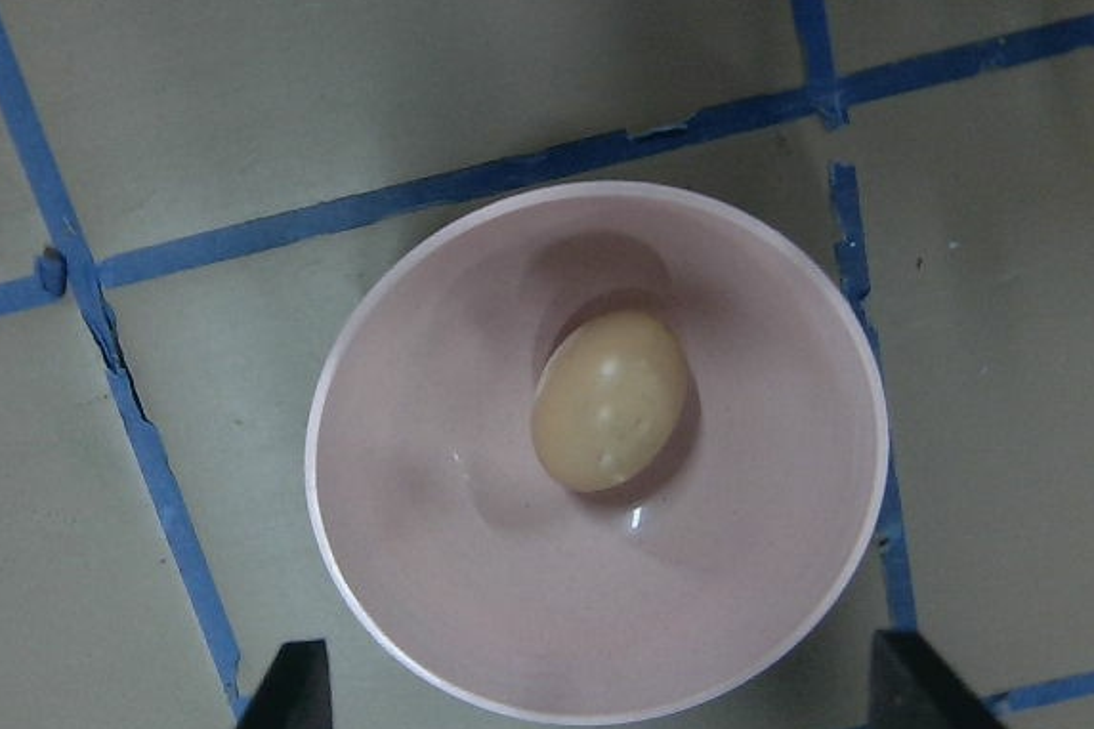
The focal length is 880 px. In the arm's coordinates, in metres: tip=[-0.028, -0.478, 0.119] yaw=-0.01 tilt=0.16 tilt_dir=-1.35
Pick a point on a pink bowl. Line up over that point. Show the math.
Pink bowl: pixel (547, 605)
Spot straight below the gripper: (557, 467)
Offset right in the picture ~ -0.004 m
Offset up in the picture ~ -0.039 m
Picture right, in the arm's axes = (cos(yaw), sin(yaw)) = (cos(-0.01), sin(-0.01)) = (1.000, -0.010)
Picture up, in the arm's axes = (-sin(yaw), cos(yaw)) = (0.010, 1.000)
Move = offset right * picture right + offset up * picture up = -0.004 * (1.000, -0.010) + (-0.039) * (0.010, 1.000) = (-0.004, -0.039) m
Goal = tip + move = (-0.028, -0.478) + (-0.004, -0.039) = (-0.032, -0.517) m
Length of the move = sqrt((-0.004)**2 + (-0.039)**2) = 0.039 m
Lined up already (within 0.02 m)? 0.039 >= 0.02, so no
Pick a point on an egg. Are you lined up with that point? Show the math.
Egg: pixel (615, 382)
Spot straight below the gripper: (557, 467)
Offset right in the picture ~ 0.016 m
Offset up in the picture ~ 0.025 m
Picture right, in the arm's axes = (cos(yaw), sin(yaw)) = (cos(-0.01), sin(-0.01)) = (1.000, -0.010)
Picture up, in the arm's axes = (-sin(yaw), cos(yaw)) = (0.010, 1.000)
Move = offset right * picture right + offset up * picture up = 0.016 * (1.000, -0.010) + 0.025 * (0.010, 1.000) = (0.016, 0.025) m
Goal = tip + move = (-0.028, -0.478) + (0.016, 0.025) = (-0.012, -0.453) m
Length of the move = sqrt(0.016**2 + 0.025**2) = 0.030 m
Lined up (within 0.02 m)? 0.030 >= 0.02, so no
